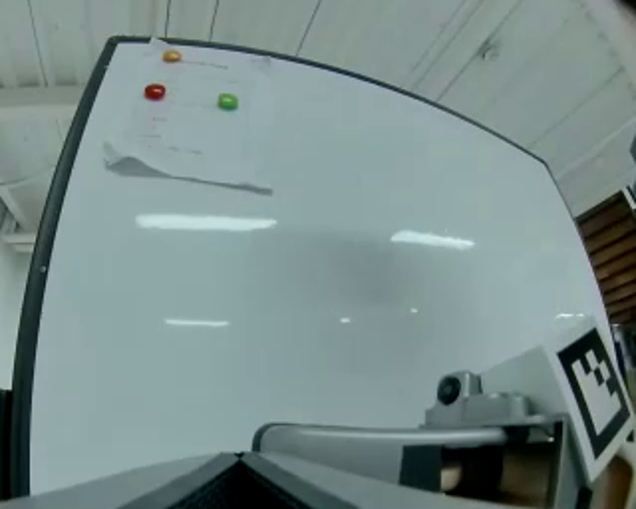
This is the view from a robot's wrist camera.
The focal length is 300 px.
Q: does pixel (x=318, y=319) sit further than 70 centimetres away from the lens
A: no
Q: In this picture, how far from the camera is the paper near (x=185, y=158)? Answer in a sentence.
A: As far as I can tell, the paper near (x=185, y=158) is 32.7 centimetres from the camera.
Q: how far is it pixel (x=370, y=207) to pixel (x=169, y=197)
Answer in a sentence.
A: Between pixel (x=370, y=207) and pixel (x=169, y=197), the distance is 25.2 centimetres.
